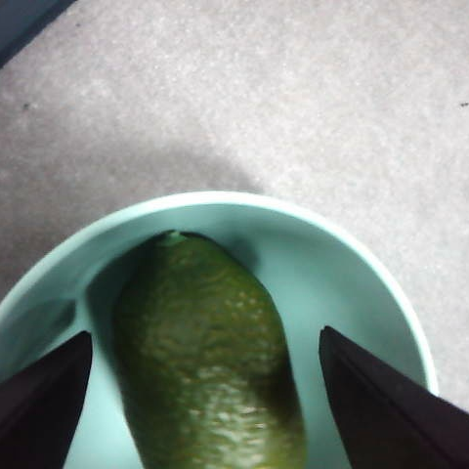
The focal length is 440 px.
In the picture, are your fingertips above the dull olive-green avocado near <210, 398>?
yes
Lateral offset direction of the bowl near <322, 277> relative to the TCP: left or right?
right
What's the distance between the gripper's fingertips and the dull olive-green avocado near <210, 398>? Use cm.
2.0 cm
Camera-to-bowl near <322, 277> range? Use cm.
13.9 cm
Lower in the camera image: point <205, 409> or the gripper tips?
point <205, 409>
